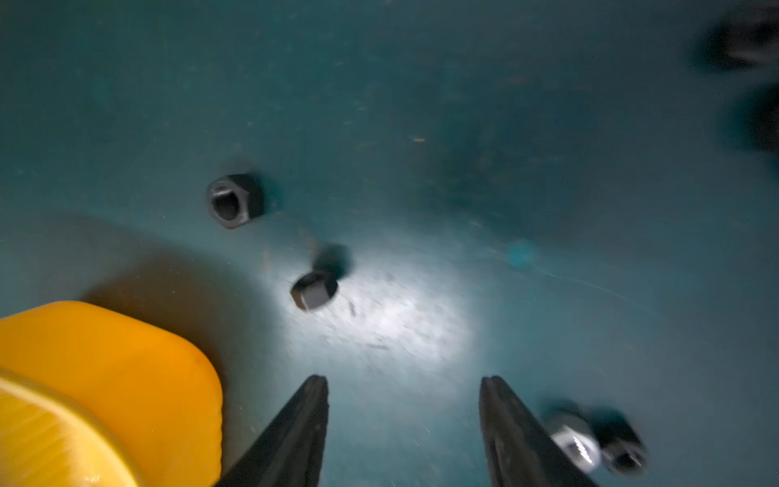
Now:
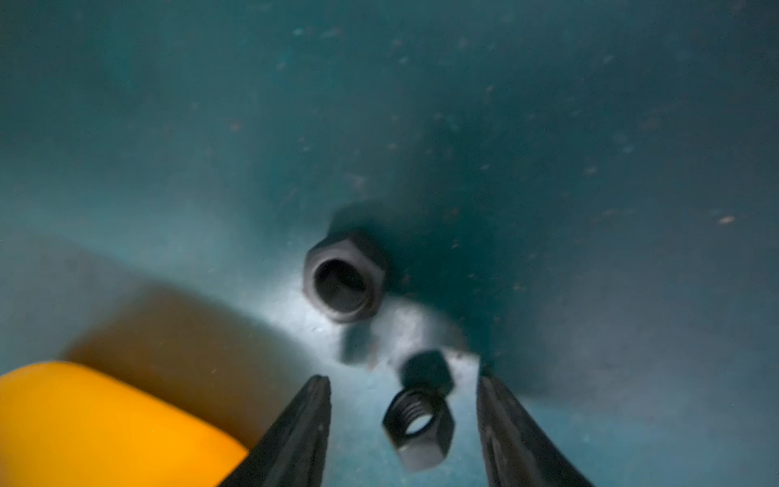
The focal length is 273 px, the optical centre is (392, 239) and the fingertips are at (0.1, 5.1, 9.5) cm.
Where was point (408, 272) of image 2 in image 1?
[272, 197]
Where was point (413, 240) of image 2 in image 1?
[271, 174]
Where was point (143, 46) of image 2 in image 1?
[115, 83]
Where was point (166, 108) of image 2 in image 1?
[131, 118]
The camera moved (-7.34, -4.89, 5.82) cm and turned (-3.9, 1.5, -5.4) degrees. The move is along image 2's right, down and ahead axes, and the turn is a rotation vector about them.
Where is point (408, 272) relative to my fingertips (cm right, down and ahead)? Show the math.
Same point in image 1: (272, 197)
Lens distortion: small
With the camera's turn undone = (272, 197) rotated by (3.9, -1.5, 5.4) degrees = (267, 165)
Disparity in x = 267 - 408 = -141 px
Pixels from centre = 267 - 392 = -125 px
Depth = (focal length * move right - pixels from centre * move ahead) / disparity = (273 * (-7.34) - (-125) * 5.82) / (-141) = (-2003.82 - (-727.5)) / (-141) = -1276.32 / (-141) = 9.1 cm
Right of the camera = (x - centre x) * depth / focal length = (408 - 392) * 9.1 / 273 = 0.5 cm
Down from the camera = (y - centre y) * depth / focal length = (272 - 239) * 9.1 / 273 = 1.1 cm
Offset = (right, down, depth) - fingertips = (0.5, 1.1, 9.1) - (0.1, 5.1, 9.5) = (0.4, -4.0, -0.4) cm
If I closed now, would that point be between the fingertips? no
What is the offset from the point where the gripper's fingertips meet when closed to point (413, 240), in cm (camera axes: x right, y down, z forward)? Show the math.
Same point in image 1: (271, 174)
Lens distortion: small
With the camera's turn undone = (271, 174) rotated by (3.9, -1.5, 5.4) degrees = (268, 141)
Disparity in x = 268 - 413 = -145 px
Pixels from centre = 268 - 392 = -124 px
Depth = (focal length * move right - pixels from centre * move ahead) / disparity = (273 * (-7.34) - (-124) * 5.82) / (-145) = (-2003.82 - (-721.68)) / (-145) = -1282.14 / (-145) = 8.8 cm
Right of the camera = (x - centre x) * depth / focal length = (413 - 392) * 8.8 / 273 = 0.7 cm
Down from the camera = (y - centre y) * depth / focal length = (240 - 239) * 8.8 / 273 = 0.0 cm
Offset = (right, down, depth) - fingertips = (0.7, 0.0, 8.8) - (0.1, 5.1, 9.5) = (0.6, -5.1, -0.7) cm
If I closed now, would that point be between the fingertips? no
